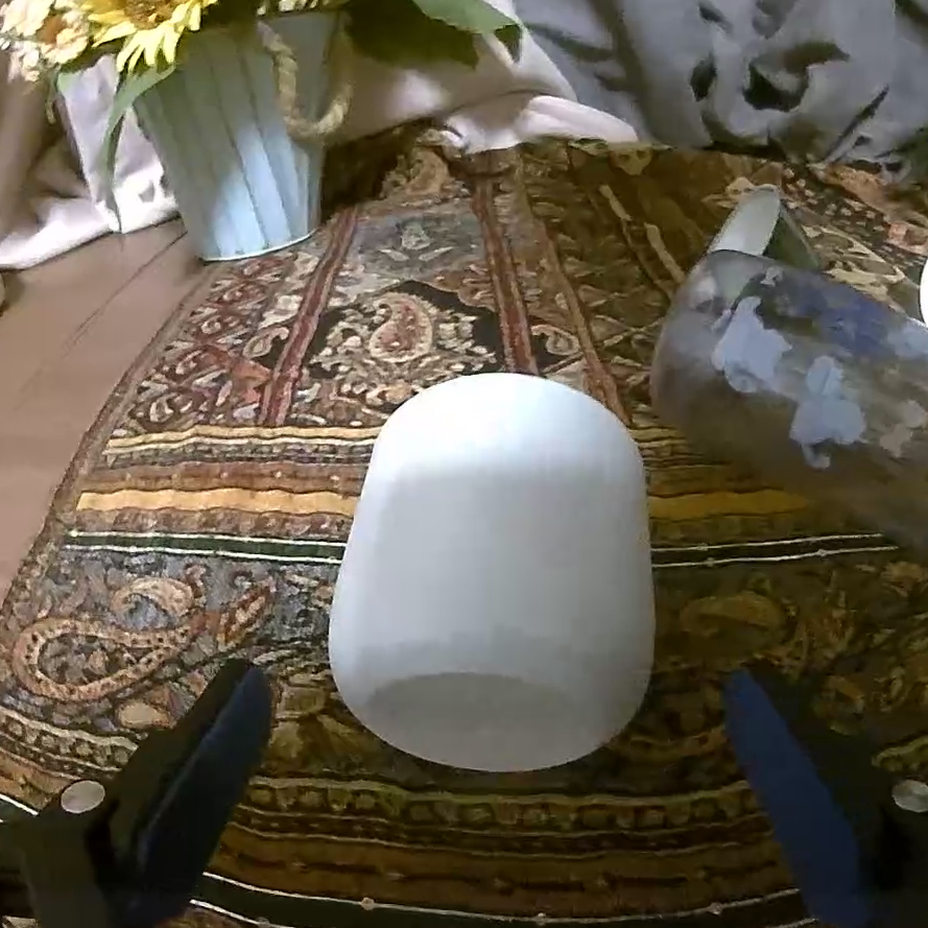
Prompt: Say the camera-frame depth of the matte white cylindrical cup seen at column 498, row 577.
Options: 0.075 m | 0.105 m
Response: 0.105 m

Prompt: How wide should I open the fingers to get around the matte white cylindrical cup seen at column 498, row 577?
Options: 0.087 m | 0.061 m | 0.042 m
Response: 0.061 m

